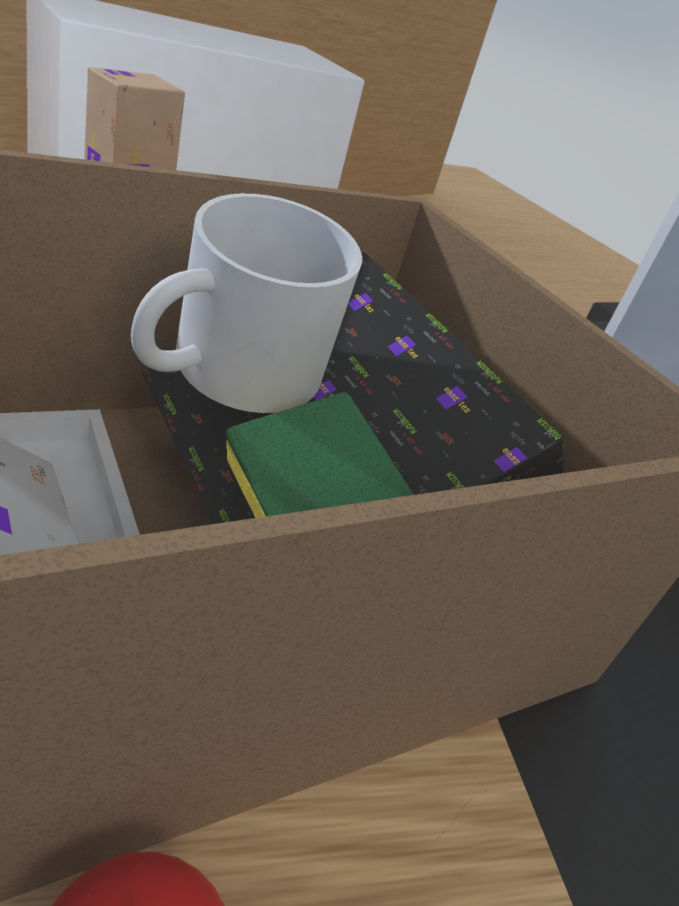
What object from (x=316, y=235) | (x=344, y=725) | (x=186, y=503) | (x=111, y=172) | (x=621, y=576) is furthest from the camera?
(x=186, y=503)

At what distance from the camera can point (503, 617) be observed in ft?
0.950

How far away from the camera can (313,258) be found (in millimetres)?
371

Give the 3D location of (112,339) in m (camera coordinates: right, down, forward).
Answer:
(-0.149, -0.075, 0.456)

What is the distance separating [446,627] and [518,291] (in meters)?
0.234

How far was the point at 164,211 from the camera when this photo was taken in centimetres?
41.8

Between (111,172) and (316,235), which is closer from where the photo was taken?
(316,235)

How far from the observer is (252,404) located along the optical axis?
35.0 centimetres

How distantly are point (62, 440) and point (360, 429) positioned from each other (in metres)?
0.221

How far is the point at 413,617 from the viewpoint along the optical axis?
25.4 cm

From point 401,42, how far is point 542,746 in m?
4.304

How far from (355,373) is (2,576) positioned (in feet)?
0.831

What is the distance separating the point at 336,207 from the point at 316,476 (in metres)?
0.236

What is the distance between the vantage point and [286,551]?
195 millimetres

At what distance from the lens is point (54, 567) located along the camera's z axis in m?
0.162

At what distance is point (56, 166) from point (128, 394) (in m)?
0.159

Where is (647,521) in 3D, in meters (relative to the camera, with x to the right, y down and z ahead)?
(0.130, 0.029, 0.294)

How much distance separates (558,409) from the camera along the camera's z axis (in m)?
0.404

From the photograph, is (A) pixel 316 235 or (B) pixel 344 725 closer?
(B) pixel 344 725

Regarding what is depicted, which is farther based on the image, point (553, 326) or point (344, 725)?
point (553, 326)

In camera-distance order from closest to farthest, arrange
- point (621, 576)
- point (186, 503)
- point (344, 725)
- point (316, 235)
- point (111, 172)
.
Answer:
point (344, 725)
point (621, 576)
point (316, 235)
point (111, 172)
point (186, 503)

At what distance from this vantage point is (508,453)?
32.4 cm

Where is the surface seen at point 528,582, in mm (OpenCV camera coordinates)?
(76, 52, 279)
